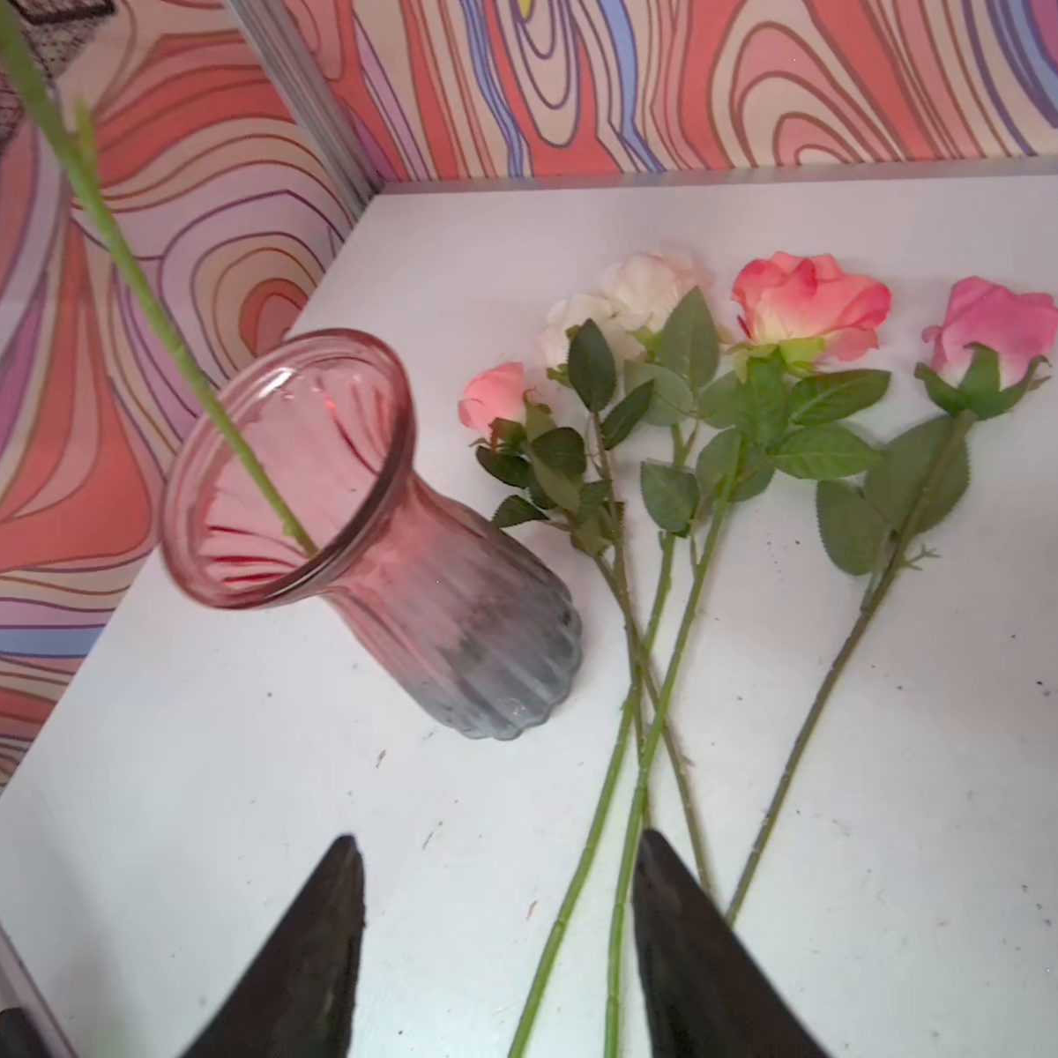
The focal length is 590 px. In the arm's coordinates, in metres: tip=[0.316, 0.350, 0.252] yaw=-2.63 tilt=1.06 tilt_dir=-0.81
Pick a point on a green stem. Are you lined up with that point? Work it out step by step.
Green stem: at (964, 420)
Where the gripper would land if lowered vertically: (678, 893)
Offset right in the image ≈ 0.179 m
Offset up in the image ≈ 0.194 m
Image right, in the arm's axes = (cos(yaw), sin(yaw)) = (cos(-2.63), sin(-2.63)) = (-0.872, -0.490)
Image up, in the arm's axes = (-sin(yaw), cos(yaw)) = (0.490, -0.872)
Move = offset right × image right + offset up × image up = 0.179 × (-0.872, -0.490) + 0.194 × (0.490, -0.872) = (-0.061, -0.257) m
New position = tip + move = (0.316, 0.350) + (-0.061, -0.257) = (0.255, 0.093) m
Length of the move = √((-0.061)² + (-0.257)²) = 0.264 m
Lined up (within 0.02 m)? 0.264 ≥ 0.02, so no
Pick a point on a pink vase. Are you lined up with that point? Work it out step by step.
Pink vase: at (458, 611)
Where the gripper would land if lowered vertically: (678, 893)
Offset right in the image ≈ -0.056 m
Offset up in the image ≈ 0.094 m
Image right, in the arm's axes = (cos(yaw), sin(yaw)) = (cos(-2.63), sin(-2.63)) = (-0.872, -0.490)
Image up, in the arm's axes = (-sin(yaw), cos(yaw)) = (0.490, -0.872)
Move = offset right × image right + offset up × image up = -0.056 × (-0.872, -0.490) + 0.094 × (0.490, -0.872) = (0.095, -0.055) m
New position = tip + move = (0.316, 0.350) + (0.095, -0.055) = (0.411, 0.295) m
Length of the move = √(0.095² + (-0.055)²) = 0.110 m
Lined up (within 0.02 m)? 0.110 ≥ 0.02, so no
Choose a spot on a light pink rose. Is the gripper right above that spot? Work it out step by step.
Light pink rose: at (1010, 321)
Where the gripper would land if lowered vertically: (678, 893)
Offset right in the image ≈ 0.202 m
Offset up in the image ≈ 0.224 m
Image right, in the arm's axes = (cos(yaw), sin(yaw)) = (cos(-2.63), sin(-2.63)) = (-0.872, -0.490)
Image up, in the arm's axes = (-sin(yaw), cos(yaw)) = (0.490, -0.872)
Move = offset right × image right + offset up × image up = 0.202 × (-0.872, -0.490) + 0.224 × (0.490, -0.872) = (-0.066, -0.294) m
New position = tip + move = (0.316, 0.350) + (-0.066, -0.294) = (0.250, 0.056) m
Length of the move = √((-0.066)² + (-0.294)²) = 0.301 m
Lined up (within 0.02 m)? 0.301 ≥ 0.02, so no
